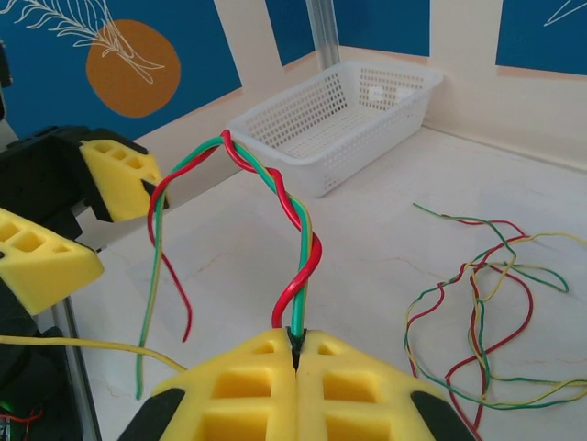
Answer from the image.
distance from camera to the spot at pixel <465, 257>? Report lengths in m.
0.457 metres

Could you estimate how far the spot at pixel <492, 263> is from the camera? Report lengths in m.
0.440 metres

Camera distance of the spot at pixel <224, 349>? Report lengths in m.
0.440 metres

So which is further, the spot at pixel <559, 304> or the spot at pixel <289, 99>?
The spot at pixel <289, 99>

Check whether the distance from the camera to the spot at pixel <347, 264> exceeds 0.8 metres. Reply YES or NO.
NO

Say the depth of the spot at pixel <347, 311>. Report lengths in m.
0.440 metres

